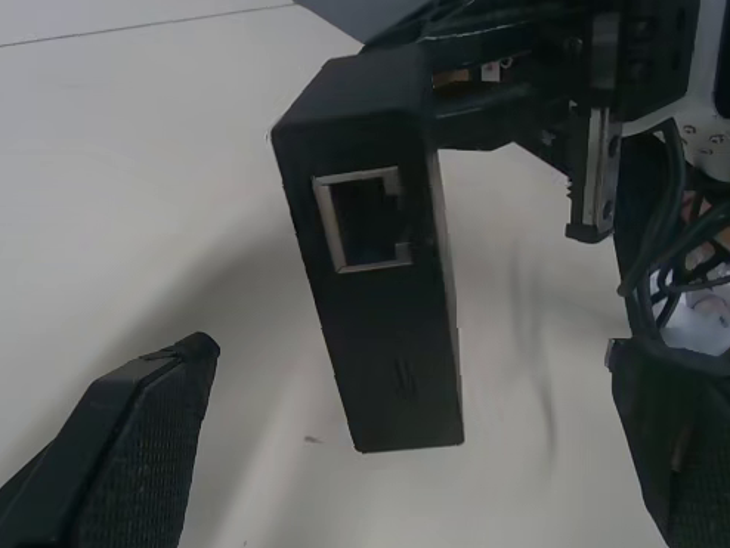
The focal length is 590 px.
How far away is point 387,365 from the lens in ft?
0.332

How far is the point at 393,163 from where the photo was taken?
86mm

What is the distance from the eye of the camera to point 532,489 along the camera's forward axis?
0.755 feet

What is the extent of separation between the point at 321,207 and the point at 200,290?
14.8cm

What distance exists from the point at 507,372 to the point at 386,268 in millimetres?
207

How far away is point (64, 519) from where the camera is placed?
54 mm

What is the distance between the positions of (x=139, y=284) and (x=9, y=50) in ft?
0.533

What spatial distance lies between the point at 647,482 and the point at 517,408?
7.33 inches

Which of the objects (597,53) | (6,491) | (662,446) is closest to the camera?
(6,491)

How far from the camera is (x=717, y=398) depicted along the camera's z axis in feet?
0.234

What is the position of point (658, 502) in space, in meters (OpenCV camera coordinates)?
(0.043, 0.033, 0.082)

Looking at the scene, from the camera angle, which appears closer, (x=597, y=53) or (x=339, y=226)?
(x=339, y=226)

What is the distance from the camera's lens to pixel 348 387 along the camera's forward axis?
0.104m

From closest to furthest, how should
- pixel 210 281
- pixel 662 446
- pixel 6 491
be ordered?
pixel 6 491 < pixel 662 446 < pixel 210 281

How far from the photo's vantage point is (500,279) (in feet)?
1.159

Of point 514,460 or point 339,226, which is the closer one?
point 339,226

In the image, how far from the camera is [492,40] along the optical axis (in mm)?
138

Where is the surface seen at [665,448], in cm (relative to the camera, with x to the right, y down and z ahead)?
(4.3, 2.5, 8.1)

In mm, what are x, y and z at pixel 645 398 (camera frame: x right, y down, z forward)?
(43, 19, 88)

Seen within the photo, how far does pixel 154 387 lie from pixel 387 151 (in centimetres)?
4.6

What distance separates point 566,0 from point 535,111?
2.6 centimetres

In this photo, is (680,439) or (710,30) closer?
(680,439)

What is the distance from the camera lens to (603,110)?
0.148 metres
